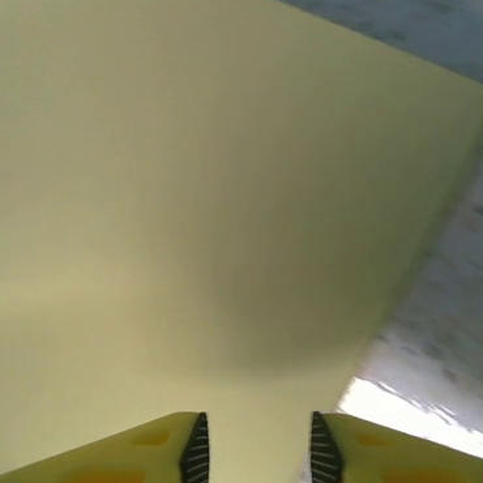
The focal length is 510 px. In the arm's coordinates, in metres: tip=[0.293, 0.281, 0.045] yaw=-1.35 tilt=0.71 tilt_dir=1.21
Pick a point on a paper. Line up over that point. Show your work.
Paper: pixel (226, 287)
Going straight down, the gripper lands at: (348, 380)
Gap right in the image ≈ -0.024 m
Gap up in the image ≈ 0.023 m
Image right, in the arm's axes = (cos(yaw), sin(yaw)) = (cos(-1.35), sin(-1.35)) = (0.219, -0.976)
Image up, in the arm's axes = (-sin(yaw), cos(yaw)) = (0.976, 0.219)
Move = gap right · image right + gap up · image up = -0.024 · (0.219, -0.976) + 0.023 · (0.976, 0.219) = (0.017, 0.028) m
Goal = tip + move = (0.293, 0.281) + (0.017, 0.028) = (0.310, 0.309) m
Distance to move = √(0.017² + 0.028²) = 0.033 m
Lined up to begin with (within 0.02 m)? 0.033 ≥ 0.02, so no
